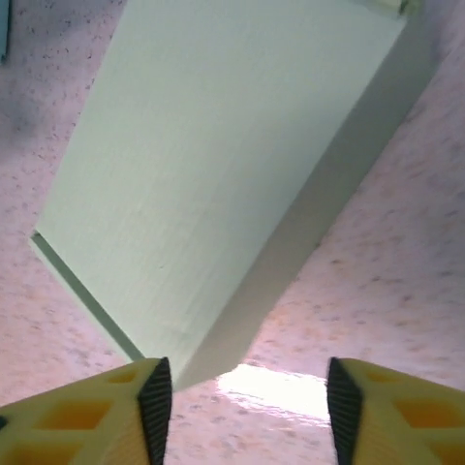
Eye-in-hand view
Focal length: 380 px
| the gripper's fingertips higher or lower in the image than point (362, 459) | higher |
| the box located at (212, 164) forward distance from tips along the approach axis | 5.4 cm |
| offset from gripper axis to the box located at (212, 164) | 1.2 cm left, 3.8 cm up |
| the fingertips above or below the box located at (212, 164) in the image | below |
